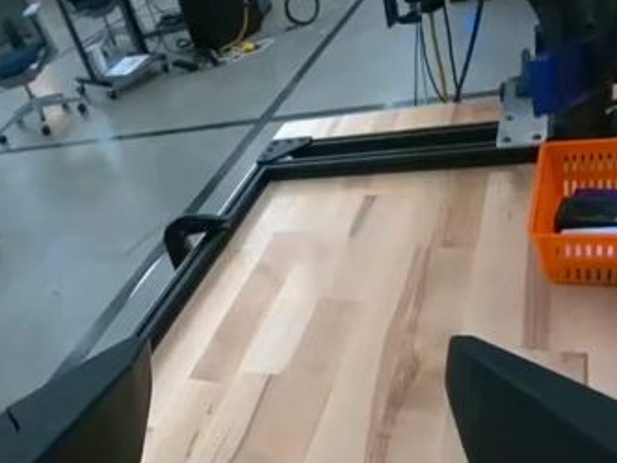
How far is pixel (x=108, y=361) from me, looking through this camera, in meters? Close to 0.088 meters.
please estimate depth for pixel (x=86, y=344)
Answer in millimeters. The camera is 2115 millimeters from pixel (x=86, y=344).
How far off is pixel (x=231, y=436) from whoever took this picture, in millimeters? Around 448 millimeters.
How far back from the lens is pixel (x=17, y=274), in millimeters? Close to 2707 millimeters.
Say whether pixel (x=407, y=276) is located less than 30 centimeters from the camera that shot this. no
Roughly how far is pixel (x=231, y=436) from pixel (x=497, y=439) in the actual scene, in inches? approx 15.3 inches
